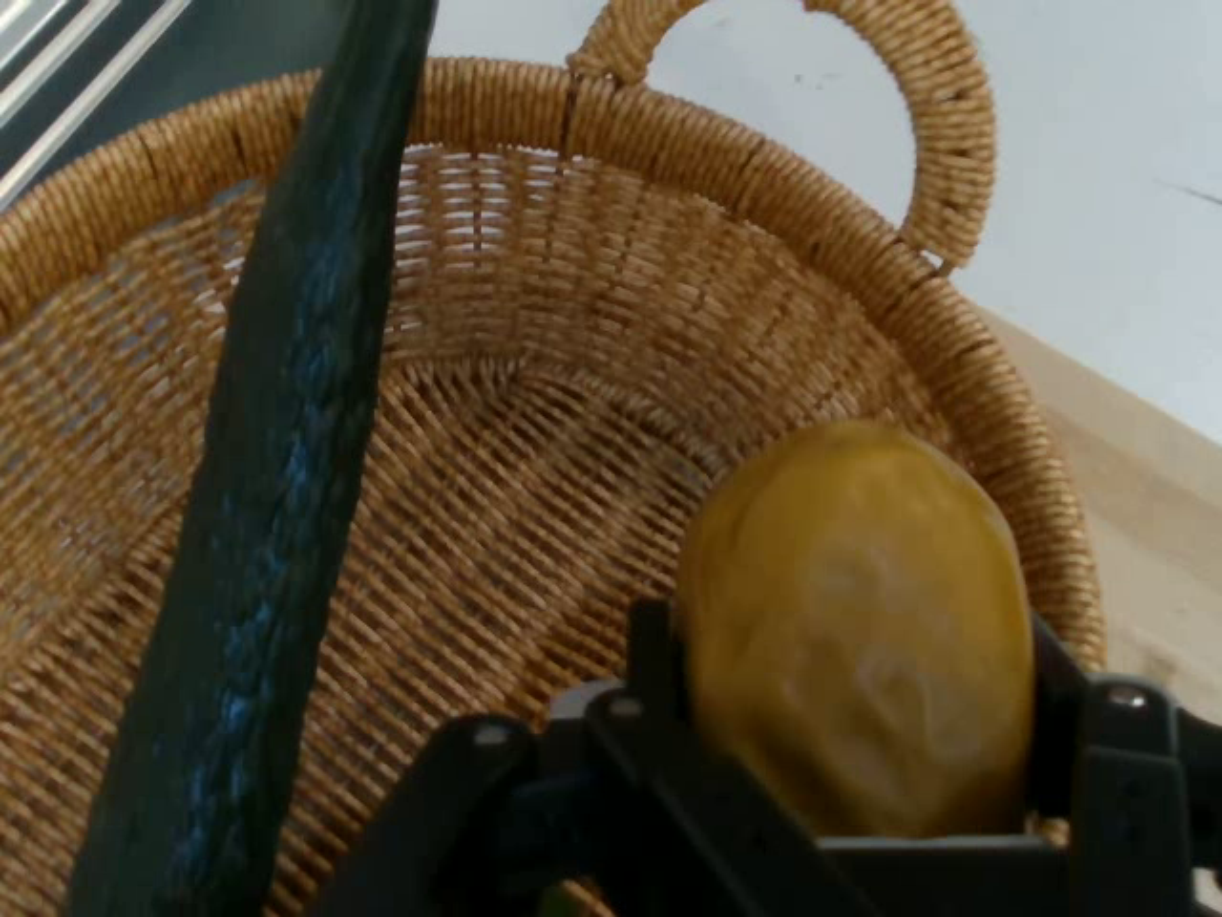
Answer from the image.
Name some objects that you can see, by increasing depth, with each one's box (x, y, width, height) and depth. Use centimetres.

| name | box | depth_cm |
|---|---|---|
| green cucumber | [65, 0, 370, 917] | 23.0 |
| brown wicker basket | [0, 0, 1104, 913] | 32.9 |

